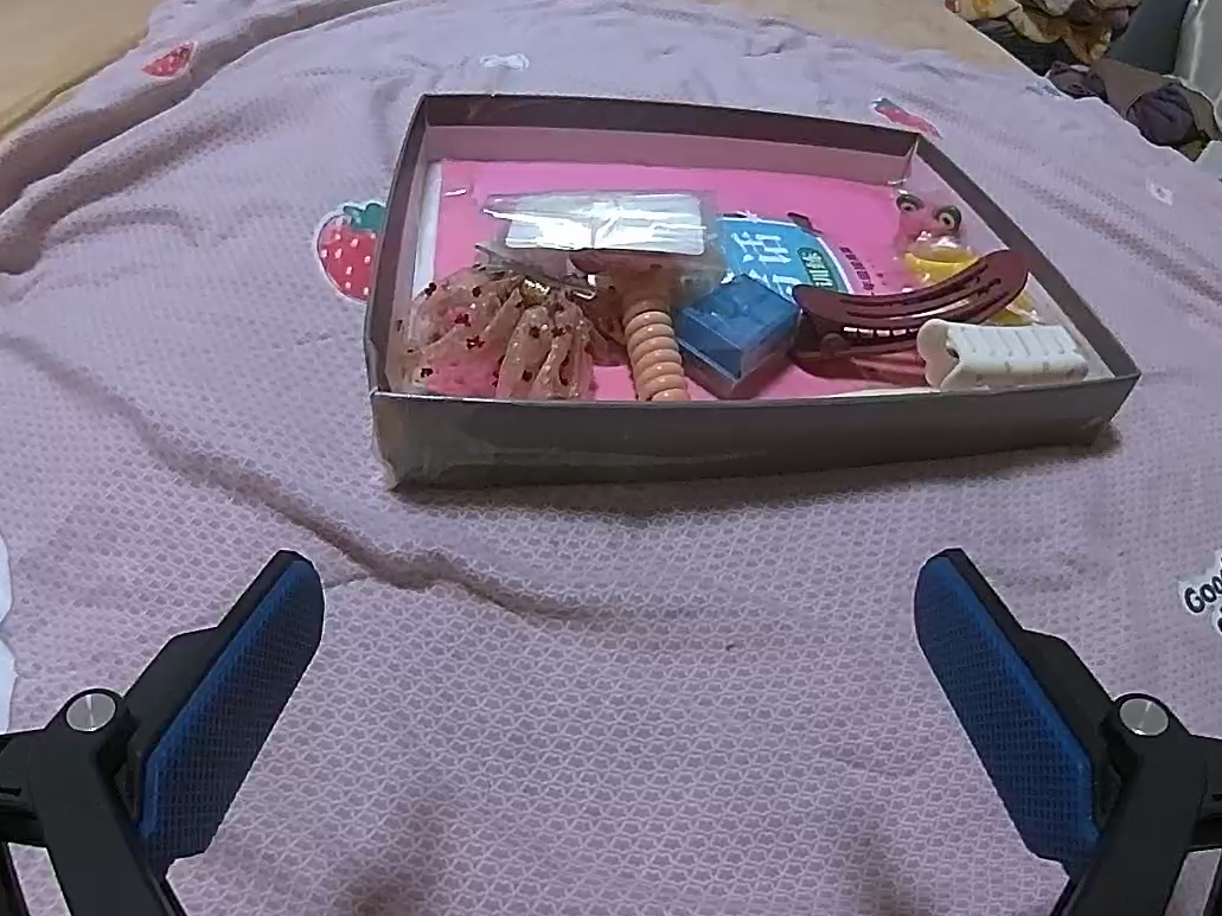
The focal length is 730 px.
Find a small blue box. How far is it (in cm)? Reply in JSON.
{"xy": [736, 331], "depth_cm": 26.0}
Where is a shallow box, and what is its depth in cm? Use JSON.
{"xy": [467, 443], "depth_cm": 20.9}
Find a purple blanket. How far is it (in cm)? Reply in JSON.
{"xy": [618, 818], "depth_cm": 15.5}
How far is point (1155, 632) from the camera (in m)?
0.206
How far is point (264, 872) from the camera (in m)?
0.128
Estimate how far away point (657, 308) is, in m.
0.265
